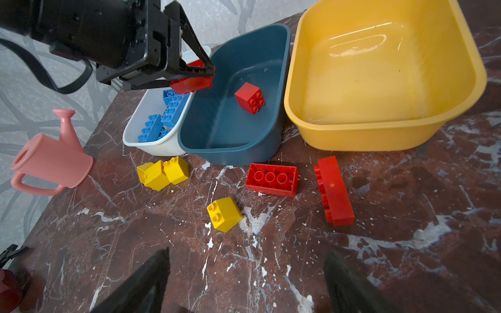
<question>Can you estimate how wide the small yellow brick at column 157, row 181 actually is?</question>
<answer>Close to 4.2 cm.</answer>
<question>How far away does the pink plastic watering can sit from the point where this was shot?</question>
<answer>Roughly 42.5 cm from the viewpoint.</answer>
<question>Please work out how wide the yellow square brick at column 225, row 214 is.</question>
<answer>3.8 cm or so.</answer>
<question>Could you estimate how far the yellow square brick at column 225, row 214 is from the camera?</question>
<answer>The yellow square brick at column 225, row 214 sits about 22.7 cm away.</answer>
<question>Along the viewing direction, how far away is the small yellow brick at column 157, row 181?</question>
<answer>Around 32.0 cm.</answer>
